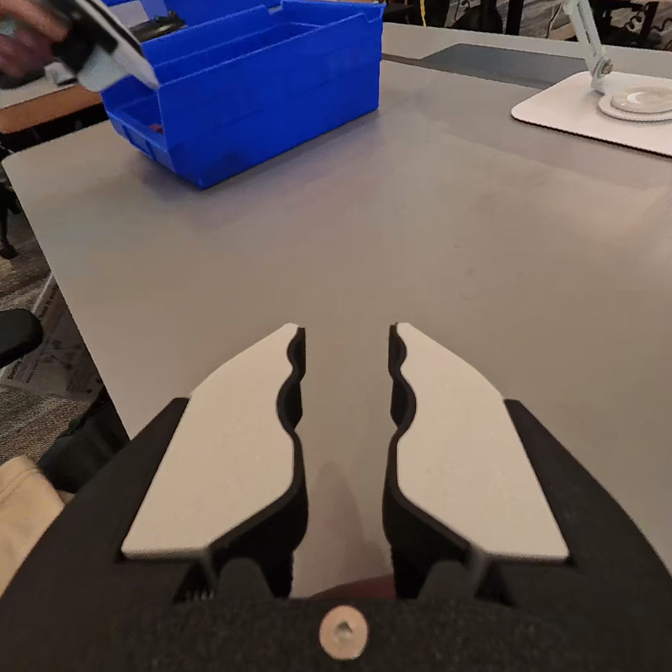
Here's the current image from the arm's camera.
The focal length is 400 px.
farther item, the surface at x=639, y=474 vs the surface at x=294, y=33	surface at x=294, y=33
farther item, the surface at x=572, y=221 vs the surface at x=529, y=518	surface at x=572, y=221
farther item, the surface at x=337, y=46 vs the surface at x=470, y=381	surface at x=337, y=46
